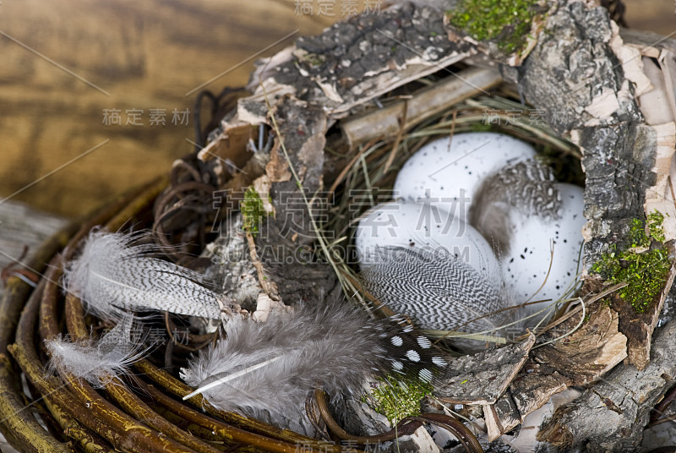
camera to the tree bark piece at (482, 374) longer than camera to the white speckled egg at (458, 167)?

no

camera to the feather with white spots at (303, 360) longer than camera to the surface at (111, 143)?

no

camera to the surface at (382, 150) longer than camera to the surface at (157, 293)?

yes

